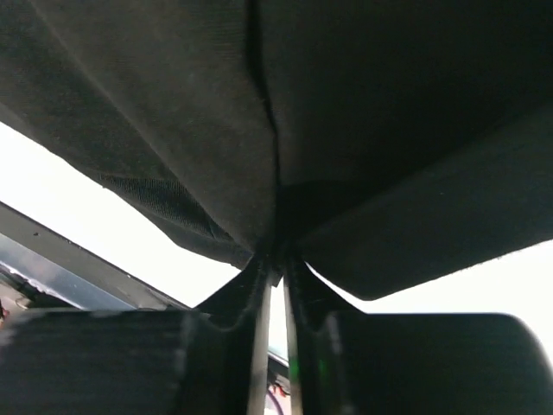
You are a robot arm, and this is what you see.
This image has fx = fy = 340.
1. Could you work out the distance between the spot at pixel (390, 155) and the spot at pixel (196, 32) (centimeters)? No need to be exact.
6
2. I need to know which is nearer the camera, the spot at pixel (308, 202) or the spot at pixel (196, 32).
spot at pixel (196, 32)
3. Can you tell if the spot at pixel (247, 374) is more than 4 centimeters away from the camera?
yep
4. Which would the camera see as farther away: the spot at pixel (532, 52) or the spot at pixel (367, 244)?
spot at pixel (367, 244)
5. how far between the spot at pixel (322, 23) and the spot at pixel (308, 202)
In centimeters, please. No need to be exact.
6
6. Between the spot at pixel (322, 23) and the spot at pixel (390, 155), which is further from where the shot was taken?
spot at pixel (390, 155)
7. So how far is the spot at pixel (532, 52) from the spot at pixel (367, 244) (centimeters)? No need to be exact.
7
